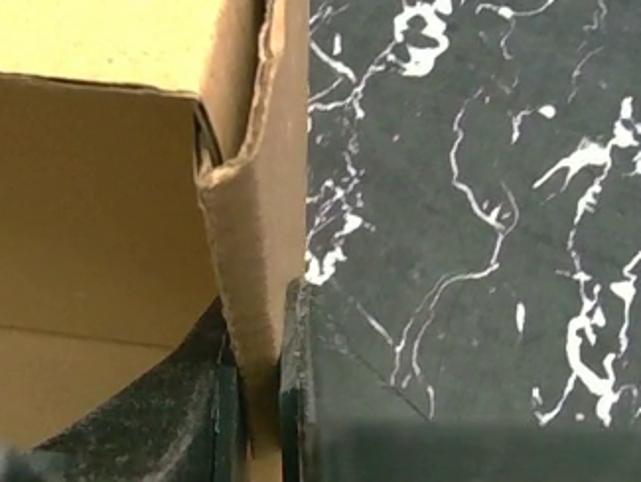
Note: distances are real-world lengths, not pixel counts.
What's the straight distance from the spot at pixel <318, 34> over to the spot at pixel <527, 133>?
Answer: approximately 9.7 centimeters
When you look at this picture and think about how far things are from the camera, which would you say is nearer, the spot at pixel <425, 338> or the spot at pixel <318, 34>?
Answer: the spot at pixel <425, 338>
Along the optical axis, what's the offset from the spot at pixel <393, 360> to the spot at pixel <527, 133>?
Answer: approximately 5.4 centimeters
Estimate depth: the spot at pixel <478, 202>.
Answer: approximately 31.7 centimeters
